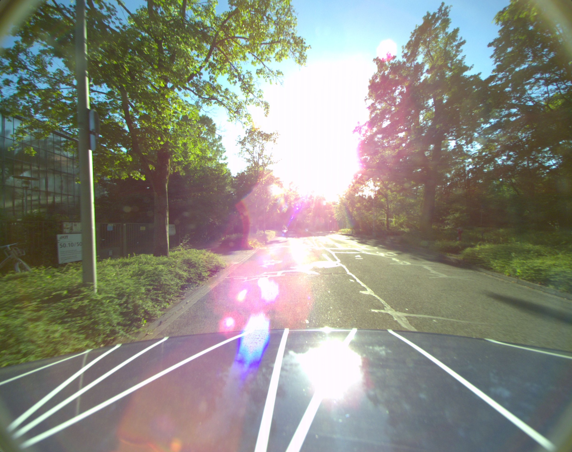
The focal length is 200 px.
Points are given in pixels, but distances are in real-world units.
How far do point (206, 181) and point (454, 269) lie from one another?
1917 cm

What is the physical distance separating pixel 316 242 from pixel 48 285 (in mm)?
21427

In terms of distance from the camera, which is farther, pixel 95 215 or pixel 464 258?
pixel 95 215

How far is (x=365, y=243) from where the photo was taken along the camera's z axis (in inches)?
915

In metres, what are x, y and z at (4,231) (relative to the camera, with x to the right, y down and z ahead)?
(-8.29, 0.11, 5.90)

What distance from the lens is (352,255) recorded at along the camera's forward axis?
13.1m

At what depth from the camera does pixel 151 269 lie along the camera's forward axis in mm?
5100

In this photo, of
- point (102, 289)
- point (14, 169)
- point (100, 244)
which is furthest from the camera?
point (14, 169)

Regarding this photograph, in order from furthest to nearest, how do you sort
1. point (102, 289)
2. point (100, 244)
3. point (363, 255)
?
point (363, 255), point (100, 244), point (102, 289)

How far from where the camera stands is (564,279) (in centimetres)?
470

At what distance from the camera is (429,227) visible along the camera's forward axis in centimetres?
2219

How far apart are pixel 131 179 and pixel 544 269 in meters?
11.2

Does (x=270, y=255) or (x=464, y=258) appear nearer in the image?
(x=464, y=258)

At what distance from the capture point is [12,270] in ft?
16.8

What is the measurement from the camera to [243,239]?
15828 millimetres

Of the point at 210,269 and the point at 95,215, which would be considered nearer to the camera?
the point at 210,269

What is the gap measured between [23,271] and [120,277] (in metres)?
3.34

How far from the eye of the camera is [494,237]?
16.5m

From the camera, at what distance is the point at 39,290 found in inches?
117

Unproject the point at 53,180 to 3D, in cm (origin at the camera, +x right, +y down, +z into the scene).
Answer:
(-2357, -480, 2027)

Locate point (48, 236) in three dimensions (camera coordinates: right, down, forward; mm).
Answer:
(-7815, 278, 6589)

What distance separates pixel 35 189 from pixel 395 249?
33508 mm

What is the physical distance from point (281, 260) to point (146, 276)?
6.29 m
